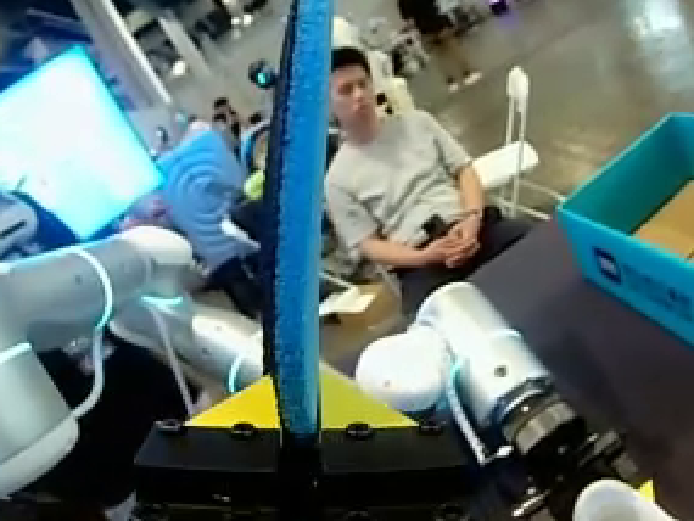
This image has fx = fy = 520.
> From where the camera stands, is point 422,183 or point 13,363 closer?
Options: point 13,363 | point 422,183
point 13,363
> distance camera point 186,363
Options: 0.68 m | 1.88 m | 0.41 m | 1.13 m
0.68 m
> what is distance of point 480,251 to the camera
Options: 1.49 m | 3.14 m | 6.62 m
1.49 m
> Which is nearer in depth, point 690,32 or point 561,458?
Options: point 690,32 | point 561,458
point 561,458
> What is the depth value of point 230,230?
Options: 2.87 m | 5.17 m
2.87 m
